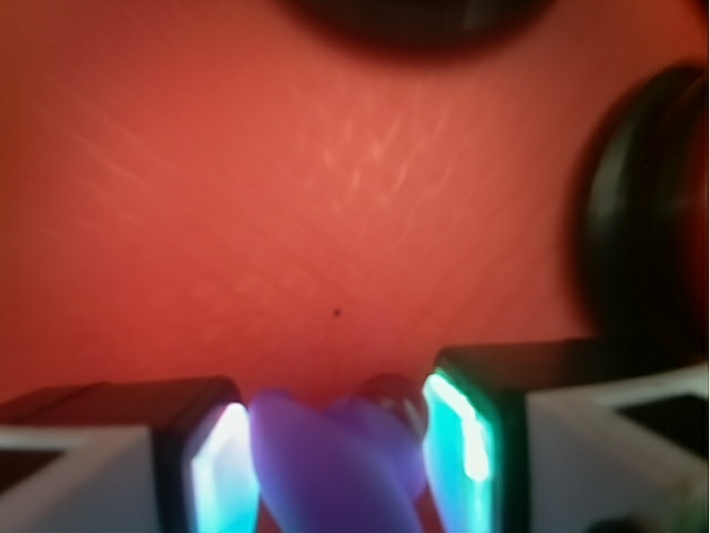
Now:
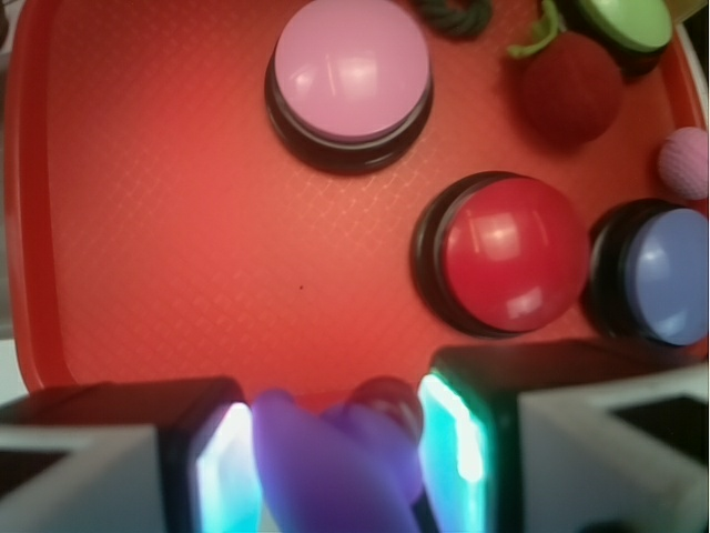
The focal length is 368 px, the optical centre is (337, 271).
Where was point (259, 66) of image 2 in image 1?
out of view
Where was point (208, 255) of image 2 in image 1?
[143, 257]
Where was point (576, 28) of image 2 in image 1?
out of view
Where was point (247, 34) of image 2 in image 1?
out of view
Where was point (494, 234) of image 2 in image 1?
out of view
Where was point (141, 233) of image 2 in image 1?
[18, 221]
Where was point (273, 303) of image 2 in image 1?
[285, 350]
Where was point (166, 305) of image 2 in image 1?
[74, 363]
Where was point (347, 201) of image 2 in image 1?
[433, 118]
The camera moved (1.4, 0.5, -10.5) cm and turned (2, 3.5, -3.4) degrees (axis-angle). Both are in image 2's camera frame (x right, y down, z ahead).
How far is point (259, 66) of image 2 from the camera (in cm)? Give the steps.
In image 1: out of view, so can't triangulate
Depth ≈ 19.3 cm
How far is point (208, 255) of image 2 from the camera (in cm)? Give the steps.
In image 1: (143, 257)
Lens distortion: small
Without the rotation = (143, 257) rotated by (-2, -3.5, 3.4) degrees = (114, 257)
Shift in x = 114 − 208 = -94 px
Pixels from centre = 114 − 337 = -223 px
Depth = (focal length × move right − pixels from centre × move ahead) / shift = (368 × 1.4 − (-223) × (-10.5)) / (-94) = (515.2 − 2341.5) / (-94) = -1826.3 / (-94) = 19.4 cm
